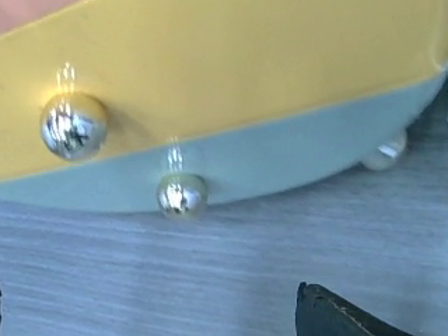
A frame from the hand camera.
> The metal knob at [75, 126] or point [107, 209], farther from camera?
It would be point [107, 209].
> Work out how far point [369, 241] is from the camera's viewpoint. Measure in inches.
Its depth is about 10.4 in.
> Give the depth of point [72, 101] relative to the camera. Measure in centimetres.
Maybe 17.5 cm.
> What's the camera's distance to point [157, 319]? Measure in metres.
Point [157, 319] sits about 0.294 m away.
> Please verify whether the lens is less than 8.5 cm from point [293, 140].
No.
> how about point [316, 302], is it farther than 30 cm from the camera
No.
